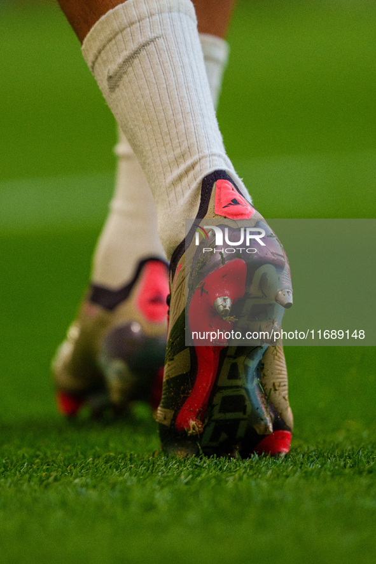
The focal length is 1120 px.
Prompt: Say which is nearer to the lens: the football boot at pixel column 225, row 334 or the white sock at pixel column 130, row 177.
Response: The football boot.

